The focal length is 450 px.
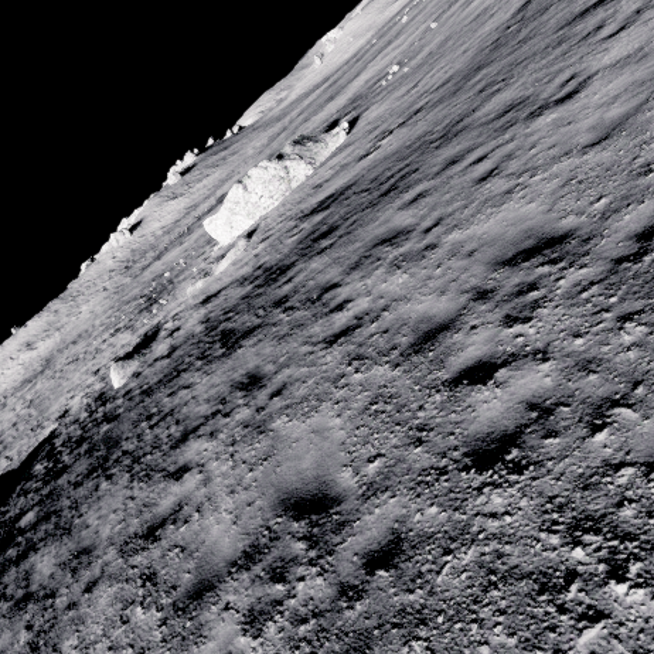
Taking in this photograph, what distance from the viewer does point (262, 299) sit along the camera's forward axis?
12908 millimetres

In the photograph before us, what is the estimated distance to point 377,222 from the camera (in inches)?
417

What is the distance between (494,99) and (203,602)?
11.7 meters

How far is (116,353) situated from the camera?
2567 centimetres

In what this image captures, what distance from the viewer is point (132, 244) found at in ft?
257

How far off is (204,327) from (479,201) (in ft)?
34.4

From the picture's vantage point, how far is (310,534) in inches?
196

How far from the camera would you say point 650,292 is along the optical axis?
3976 mm

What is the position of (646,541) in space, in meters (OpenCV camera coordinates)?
(1.93, 1.29, 2.80)

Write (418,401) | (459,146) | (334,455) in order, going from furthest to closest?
(459,146) > (334,455) > (418,401)

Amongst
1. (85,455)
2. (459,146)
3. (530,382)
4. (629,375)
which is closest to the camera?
(629,375)

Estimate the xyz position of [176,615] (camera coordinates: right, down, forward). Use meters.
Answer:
(-1.76, 3.35, 5.64)

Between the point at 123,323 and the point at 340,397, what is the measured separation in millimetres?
30757

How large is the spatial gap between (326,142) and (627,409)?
78.4ft

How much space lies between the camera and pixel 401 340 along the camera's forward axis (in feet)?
20.9

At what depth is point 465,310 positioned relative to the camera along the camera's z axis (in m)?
5.78

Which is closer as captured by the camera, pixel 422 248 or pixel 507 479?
pixel 507 479

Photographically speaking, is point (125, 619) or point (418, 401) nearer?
point (418, 401)

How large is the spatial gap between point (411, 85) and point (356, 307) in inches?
700

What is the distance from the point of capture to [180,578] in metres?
6.10

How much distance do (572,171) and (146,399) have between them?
484 inches

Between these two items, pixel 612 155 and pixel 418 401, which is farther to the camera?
pixel 612 155

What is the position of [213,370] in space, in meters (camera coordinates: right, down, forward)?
(-2.78, 1.02, 11.29)
